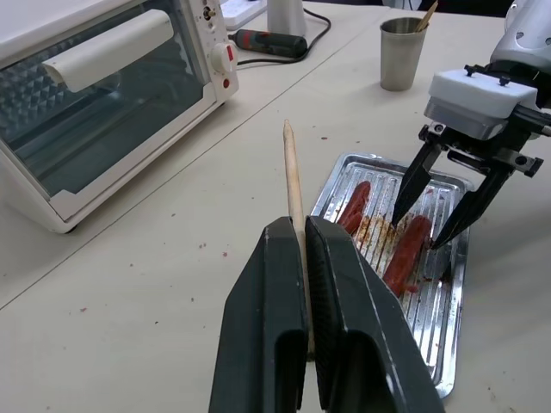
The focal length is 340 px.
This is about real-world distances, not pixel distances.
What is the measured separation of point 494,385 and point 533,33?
0.239 metres

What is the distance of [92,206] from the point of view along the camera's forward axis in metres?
0.350

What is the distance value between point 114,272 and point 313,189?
8.83 inches

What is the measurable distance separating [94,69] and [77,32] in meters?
0.034

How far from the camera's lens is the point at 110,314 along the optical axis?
0.302 m

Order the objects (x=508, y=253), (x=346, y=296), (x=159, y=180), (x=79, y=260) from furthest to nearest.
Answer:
(x=159, y=180) > (x=79, y=260) > (x=508, y=253) > (x=346, y=296)

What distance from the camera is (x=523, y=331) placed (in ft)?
0.790

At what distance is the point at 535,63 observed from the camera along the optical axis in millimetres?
221

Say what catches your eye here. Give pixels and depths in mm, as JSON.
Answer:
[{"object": "stick", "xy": [292, 168], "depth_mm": 134}]

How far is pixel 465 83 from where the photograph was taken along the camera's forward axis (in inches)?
7.82

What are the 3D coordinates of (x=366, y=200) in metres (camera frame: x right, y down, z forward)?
(0.093, -0.008, 0.334)

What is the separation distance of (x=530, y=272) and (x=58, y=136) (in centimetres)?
42.9

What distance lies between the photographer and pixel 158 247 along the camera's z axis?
351 mm

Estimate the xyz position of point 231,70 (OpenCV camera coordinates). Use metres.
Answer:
(-0.056, -0.187, 0.456)

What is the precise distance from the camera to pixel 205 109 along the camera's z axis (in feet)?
1.473

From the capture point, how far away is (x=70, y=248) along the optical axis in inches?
14.39

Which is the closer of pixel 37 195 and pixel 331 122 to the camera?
pixel 37 195

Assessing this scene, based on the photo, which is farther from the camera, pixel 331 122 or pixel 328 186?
pixel 331 122
